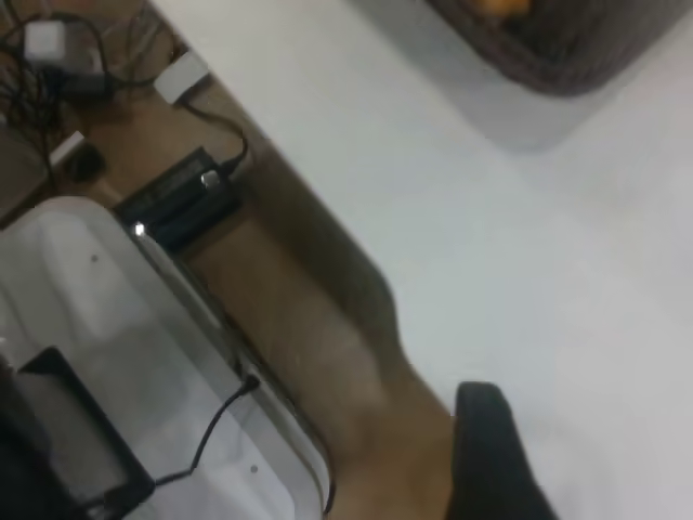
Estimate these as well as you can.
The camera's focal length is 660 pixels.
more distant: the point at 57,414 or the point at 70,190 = The point at 70,190.
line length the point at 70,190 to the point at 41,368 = 69.4 centimetres.
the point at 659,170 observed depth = 42.7 centimetres.
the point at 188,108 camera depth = 133.5 centimetres.
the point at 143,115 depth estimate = 133.9 centimetres.
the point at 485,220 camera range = 42.8 centimetres.
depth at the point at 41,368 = 70.8 centimetres.
